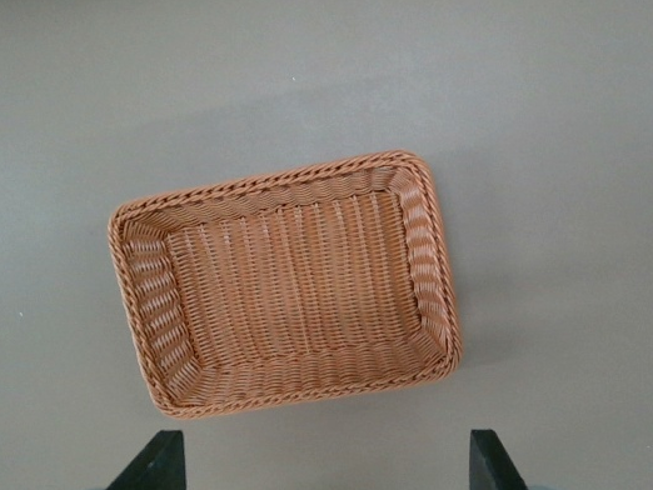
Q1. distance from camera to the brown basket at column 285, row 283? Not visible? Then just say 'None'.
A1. 571 millimetres

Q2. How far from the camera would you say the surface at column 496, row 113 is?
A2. 528 millimetres

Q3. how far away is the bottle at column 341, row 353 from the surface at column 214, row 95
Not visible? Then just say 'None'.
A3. None

